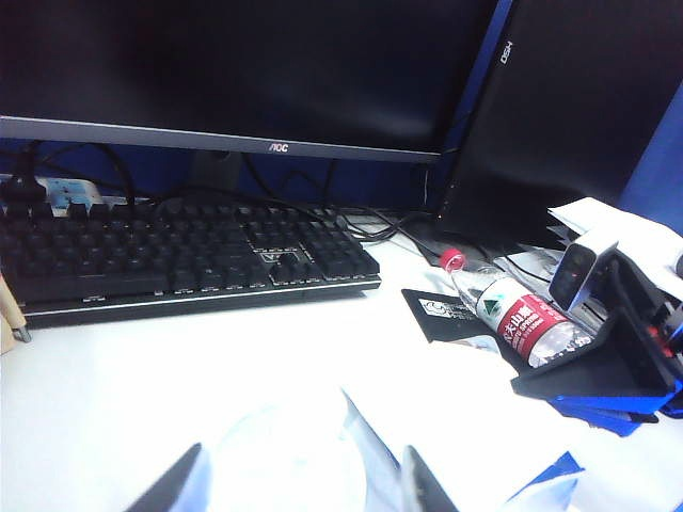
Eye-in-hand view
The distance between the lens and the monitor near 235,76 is 454 mm.
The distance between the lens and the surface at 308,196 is 762 mm.
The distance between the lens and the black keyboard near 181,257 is 453 mm.
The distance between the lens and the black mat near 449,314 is 601 mm.
